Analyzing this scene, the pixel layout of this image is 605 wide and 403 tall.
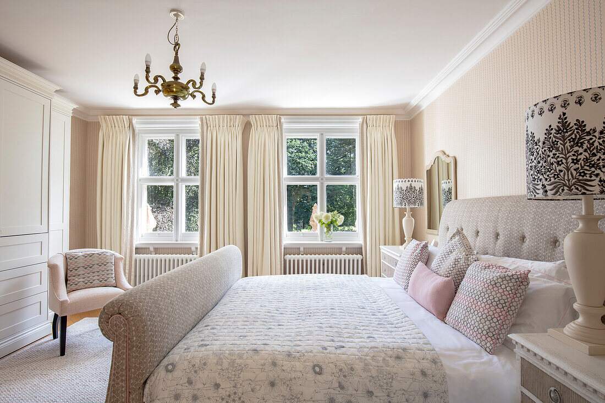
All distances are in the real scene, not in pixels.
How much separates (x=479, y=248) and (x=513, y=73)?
4.06 ft

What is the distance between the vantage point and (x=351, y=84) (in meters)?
3.44

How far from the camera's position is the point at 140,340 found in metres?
1.24

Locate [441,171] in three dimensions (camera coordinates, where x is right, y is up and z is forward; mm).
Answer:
(1489, 323, 3365)

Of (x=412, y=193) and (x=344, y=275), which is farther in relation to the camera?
(x=412, y=193)

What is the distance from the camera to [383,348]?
1.31m

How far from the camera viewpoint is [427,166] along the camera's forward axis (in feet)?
12.4

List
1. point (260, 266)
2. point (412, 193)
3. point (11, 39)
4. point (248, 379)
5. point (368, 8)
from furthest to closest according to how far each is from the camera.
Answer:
point (260, 266) > point (412, 193) > point (11, 39) > point (368, 8) > point (248, 379)

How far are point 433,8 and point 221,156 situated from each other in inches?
116

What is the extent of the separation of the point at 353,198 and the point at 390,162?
27.7 inches

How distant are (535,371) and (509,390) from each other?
20 centimetres

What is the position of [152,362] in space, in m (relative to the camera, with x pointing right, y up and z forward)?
(-0.60, -0.65, 1.26)

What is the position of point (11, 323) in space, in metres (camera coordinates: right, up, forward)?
(-2.45, -1.03, 2.66)

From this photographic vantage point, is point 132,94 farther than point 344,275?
Yes

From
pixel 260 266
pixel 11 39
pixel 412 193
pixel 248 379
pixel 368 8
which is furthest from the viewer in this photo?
pixel 260 266

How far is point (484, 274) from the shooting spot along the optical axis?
1472 millimetres

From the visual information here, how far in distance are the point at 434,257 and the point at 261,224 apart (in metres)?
2.43

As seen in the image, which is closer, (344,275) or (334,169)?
(344,275)

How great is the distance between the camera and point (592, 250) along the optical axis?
3.18 ft

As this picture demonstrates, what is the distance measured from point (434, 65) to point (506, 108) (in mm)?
980

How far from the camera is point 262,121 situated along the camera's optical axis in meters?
4.23

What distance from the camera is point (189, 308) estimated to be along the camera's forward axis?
1.61 meters

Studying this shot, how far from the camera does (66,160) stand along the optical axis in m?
3.51
